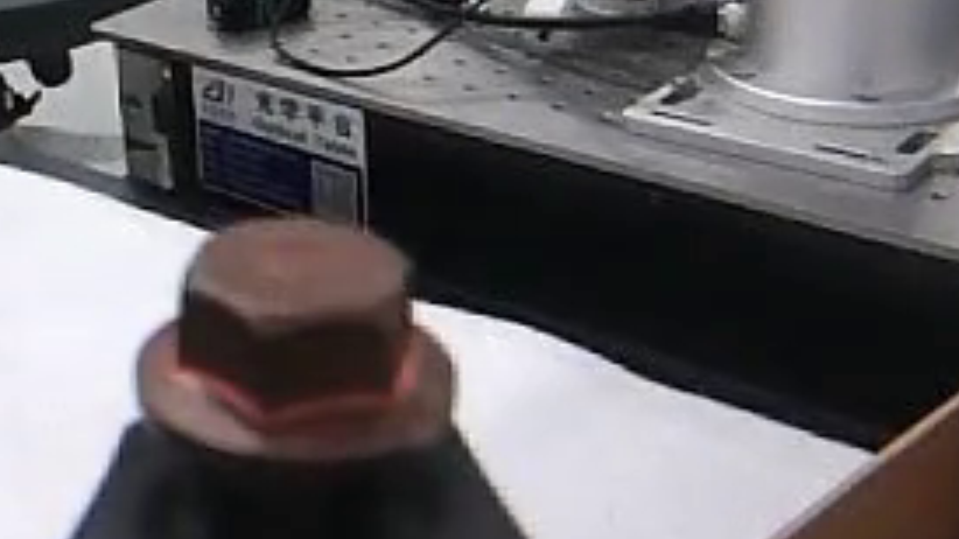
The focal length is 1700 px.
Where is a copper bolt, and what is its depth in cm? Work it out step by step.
Position in the image: (299, 358)
Endpoints: (295, 222), (295, 460)
Apparent span = 460 − 222 = 238 px
Physical span ≈ 1.3 cm
Depth = focal length × physical span / apparent span = 1700 × 1.3 / 238 = 9.3 cm
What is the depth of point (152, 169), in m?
0.93
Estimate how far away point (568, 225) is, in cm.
73.4
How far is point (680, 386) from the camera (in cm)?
67.7
